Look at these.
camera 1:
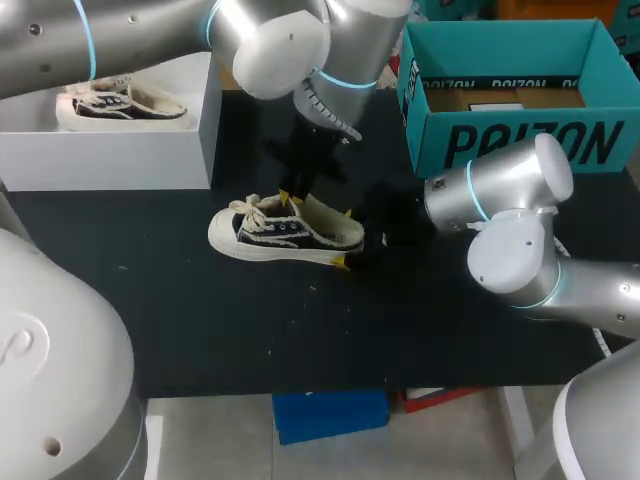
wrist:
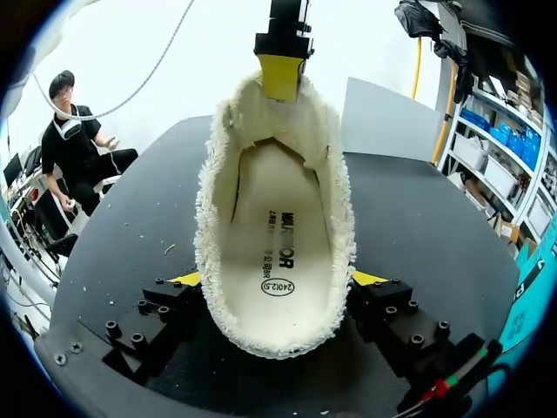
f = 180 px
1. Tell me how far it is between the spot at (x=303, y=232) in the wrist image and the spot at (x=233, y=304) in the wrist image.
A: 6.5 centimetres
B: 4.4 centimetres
A: 6.5 centimetres
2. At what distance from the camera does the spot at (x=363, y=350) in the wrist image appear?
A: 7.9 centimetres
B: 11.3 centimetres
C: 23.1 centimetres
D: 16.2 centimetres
A: 7.9 centimetres
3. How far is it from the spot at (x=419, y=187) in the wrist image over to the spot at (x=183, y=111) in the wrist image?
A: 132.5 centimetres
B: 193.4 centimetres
A: 132.5 centimetres
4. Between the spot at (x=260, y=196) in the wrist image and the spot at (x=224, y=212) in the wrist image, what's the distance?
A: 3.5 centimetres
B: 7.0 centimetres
A: 3.5 centimetres
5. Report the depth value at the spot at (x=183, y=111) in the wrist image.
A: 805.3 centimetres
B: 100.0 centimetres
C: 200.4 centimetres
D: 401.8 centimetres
B: 100.0 centimetres
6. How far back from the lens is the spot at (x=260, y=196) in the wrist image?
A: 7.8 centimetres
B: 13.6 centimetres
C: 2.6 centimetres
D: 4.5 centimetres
B: 13.6 centimetres
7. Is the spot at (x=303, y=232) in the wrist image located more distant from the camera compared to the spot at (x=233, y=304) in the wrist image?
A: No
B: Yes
B: Yes
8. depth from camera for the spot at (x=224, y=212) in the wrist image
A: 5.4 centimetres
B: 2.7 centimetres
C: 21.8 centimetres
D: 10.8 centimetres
D: 10.8 centimetres
